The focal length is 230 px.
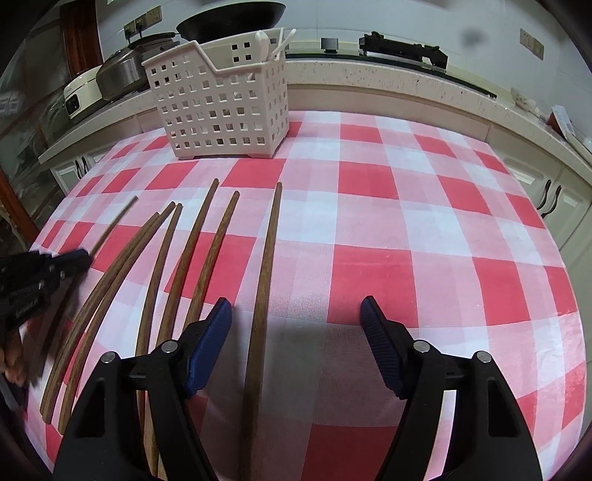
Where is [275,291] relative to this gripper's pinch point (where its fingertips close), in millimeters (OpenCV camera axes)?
(-15, -8, 8)

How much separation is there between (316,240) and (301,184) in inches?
2.69

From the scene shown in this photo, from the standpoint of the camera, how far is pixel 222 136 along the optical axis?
8.84 inches

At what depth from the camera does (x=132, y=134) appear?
40.0 centimetres

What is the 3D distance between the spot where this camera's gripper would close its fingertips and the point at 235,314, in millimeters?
38

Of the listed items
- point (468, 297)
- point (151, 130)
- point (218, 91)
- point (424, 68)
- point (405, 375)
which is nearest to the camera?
point (405, 375)

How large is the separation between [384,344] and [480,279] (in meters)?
0.112

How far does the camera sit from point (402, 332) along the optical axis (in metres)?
0.084

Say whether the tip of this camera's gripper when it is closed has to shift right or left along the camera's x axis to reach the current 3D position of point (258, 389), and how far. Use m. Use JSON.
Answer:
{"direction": "left", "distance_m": 0.022}

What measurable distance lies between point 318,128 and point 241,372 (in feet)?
0.982

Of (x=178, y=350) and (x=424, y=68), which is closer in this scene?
(x=178, y=350)

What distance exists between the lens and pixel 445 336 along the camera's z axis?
109 millimetres

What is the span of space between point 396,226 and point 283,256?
90 mm

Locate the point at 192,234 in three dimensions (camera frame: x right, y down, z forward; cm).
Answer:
(-8.3, -0.9, 16.8)

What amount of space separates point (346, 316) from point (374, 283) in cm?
2.9

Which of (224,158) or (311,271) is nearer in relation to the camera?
(311,271)

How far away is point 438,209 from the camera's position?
0.177m

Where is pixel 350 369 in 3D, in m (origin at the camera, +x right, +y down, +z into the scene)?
(0.028, 0.066, 0.105)

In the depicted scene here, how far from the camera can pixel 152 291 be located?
0.456 ft

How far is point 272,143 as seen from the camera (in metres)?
0.229

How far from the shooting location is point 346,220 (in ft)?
0.567

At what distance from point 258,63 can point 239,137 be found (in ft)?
0.284

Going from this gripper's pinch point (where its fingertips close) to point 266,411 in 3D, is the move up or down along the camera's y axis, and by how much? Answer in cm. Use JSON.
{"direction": "down", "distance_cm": 4.8}

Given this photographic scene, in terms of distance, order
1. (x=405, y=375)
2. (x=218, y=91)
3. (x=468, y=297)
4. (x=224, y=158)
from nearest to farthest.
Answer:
(x=405, y=375) < (x=468, y=297) < (x=218, y=91) < (x=224, y=158)

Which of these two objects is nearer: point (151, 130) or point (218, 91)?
point (218, 91)

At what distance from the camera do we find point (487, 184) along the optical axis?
0.204 meters

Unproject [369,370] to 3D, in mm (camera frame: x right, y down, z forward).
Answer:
(38, 67, 104)
